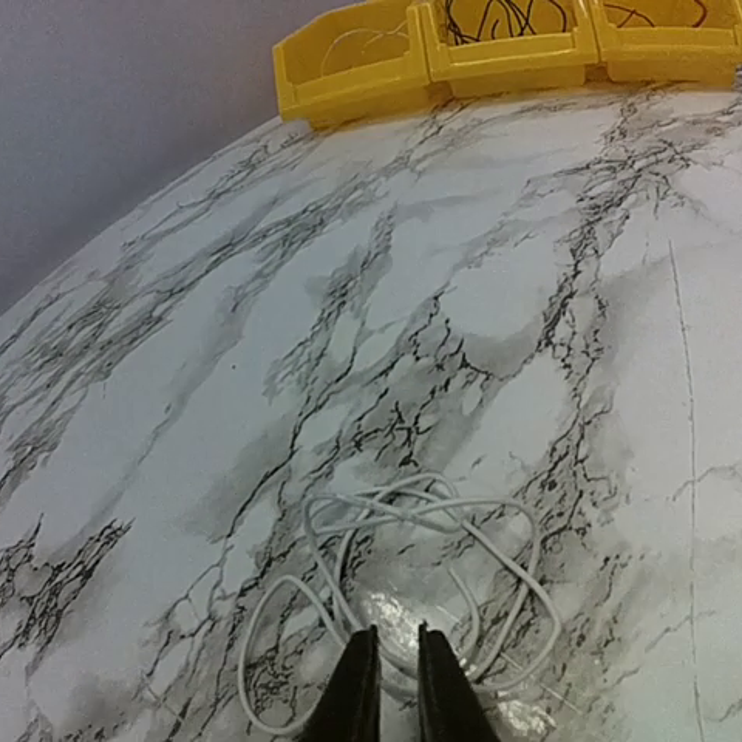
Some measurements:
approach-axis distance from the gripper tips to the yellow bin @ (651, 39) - 0.286 m
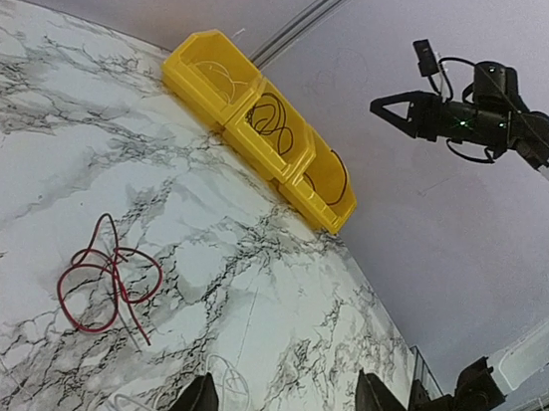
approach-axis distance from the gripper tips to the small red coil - 0.117 m
